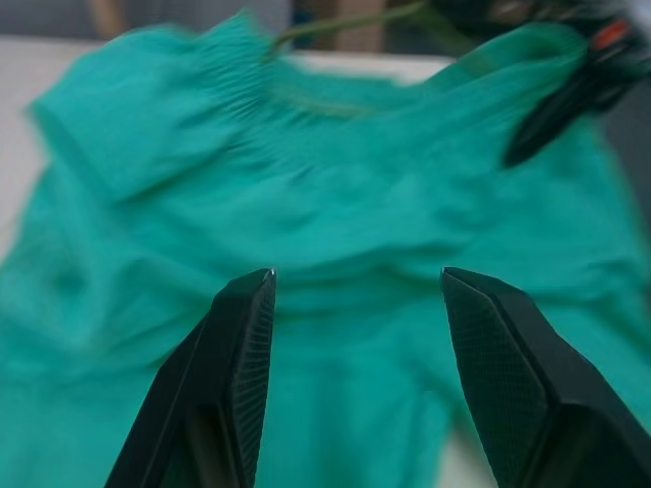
the spot at (x=228, y=412) vs the spot at (x=332, y=456) nearer: the spot at (x=228, y=412)
the spot at (x=630, y=309) vs the spot at (x=254, y=394) nearer: the spot at (x=254, y=394)
the spot at (x=512, y=356) vs the spot at (x=56, y=401) nearer: the spot at (x=512, y=356)
camera-to-spot at (x=511, y=456) distance: 0.068 metres
Distance (the spot at (x=512, y=356), the spot at (x=56, y=401)): 0.179 metres
the spot at (x=254, y=394) distance from the spot at (x=630, y=309): 0.207 metres
